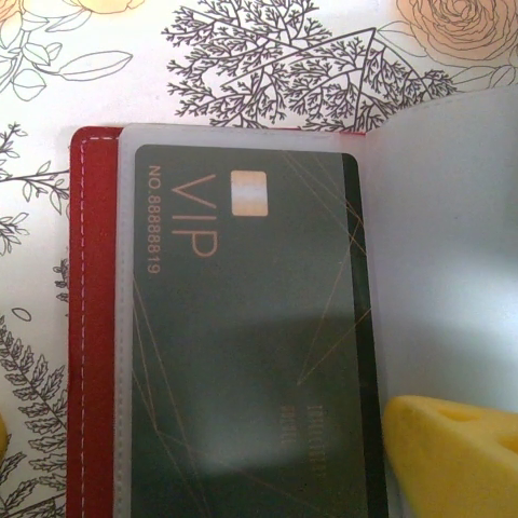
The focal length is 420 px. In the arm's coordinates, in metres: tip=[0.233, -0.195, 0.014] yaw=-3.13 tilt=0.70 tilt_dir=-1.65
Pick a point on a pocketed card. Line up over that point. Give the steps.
Pocketed card: at (248, 409)
Spot straight below the gripper: (206, 413)
Offset right in the picture ≈ 0.009 m
Offset up in the picture ≈ 0.001 m
Picture right, in the arm's axes = (cos(yaw), sin(yaw)) = (cos(-3.13), sin(-3.13)) = (-1.000, -0.012)
Picture up, in the arm's axes = (-sin(yaw), cos(yaw)) = (0.012, -1.000)
Move = offset right × picture right + offset up × picture up = 0.009 × (-1.000, -0.012) + 0.001 × (0.012, -1.000) = (-0.009, -0.001) m
New position = tip + move = (0.233, -0.195) + (-0.009, -0.001) = (0.224, -0.196) m
Distance to move = √((-0.009)² + (-0.001)²) = 0.009 m
Already lined up (within 0.02 m)? 0.009 < 0.02, so yes
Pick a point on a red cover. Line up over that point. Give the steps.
Red cover: at (94, 145)
Spot straight below the gripper: (206, 413)
Offset right in the picture ≈ -0.026 m
Offset up in the picture ≈ 0.063 m
Picture right, in the arm's axes = (cos(yaw), sin(yaw)) = (cos(-3.13), sin(-3.13)) = (-1.000, -0.012)
Picture up, in the arm's axes = (-sin(yaw), cos(yaw)) = (0.012, -1.000)
Move = offset right × picture right + offset up × picture up = -0.026 × (-1.000, -0.012) + 0.063 × (0.012, -1.000) = (0.027, -0.063) m
New position = tip + move = (0.233, -0.195) + (0.027, -0.063) = (0.260, -0.258) m
Distance to move = √(0.027² + (-0.063)²) = 0.069 m
Already lined up (within 0.02 m)? 0.069 ≥ 0.02, so no
